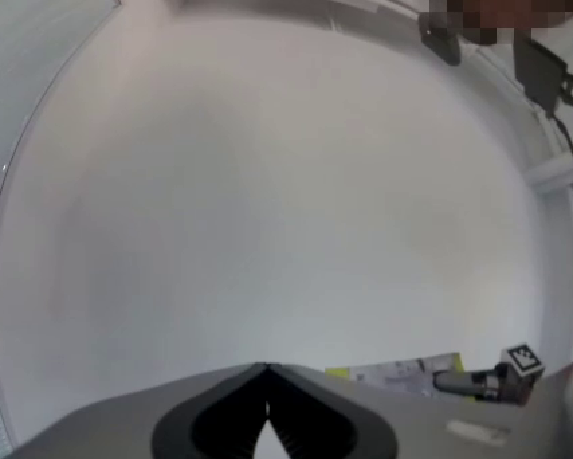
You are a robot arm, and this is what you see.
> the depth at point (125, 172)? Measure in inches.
25.1 inches or so.
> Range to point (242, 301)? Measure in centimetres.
Estimated at 64.1 centimetres.
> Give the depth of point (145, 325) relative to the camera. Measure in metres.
It's 0.558 metres away.
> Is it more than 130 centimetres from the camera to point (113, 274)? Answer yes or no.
no
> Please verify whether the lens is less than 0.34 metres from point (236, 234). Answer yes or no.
no
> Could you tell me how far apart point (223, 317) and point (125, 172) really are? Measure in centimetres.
Approximately 66.3 centimetres.
